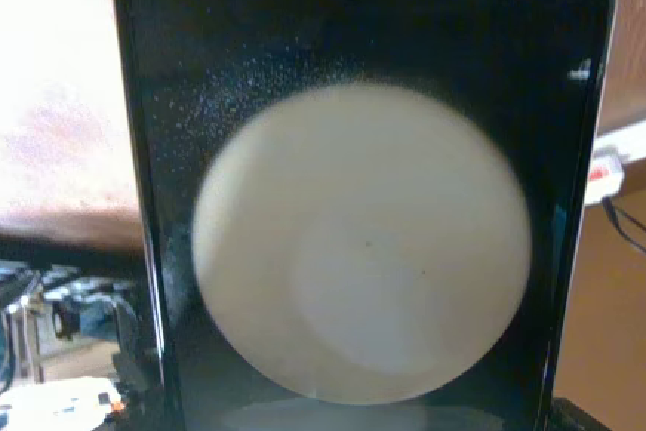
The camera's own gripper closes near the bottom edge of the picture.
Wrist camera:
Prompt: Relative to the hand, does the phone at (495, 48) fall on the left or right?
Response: right

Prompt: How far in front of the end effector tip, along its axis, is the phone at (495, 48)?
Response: 0.2 in

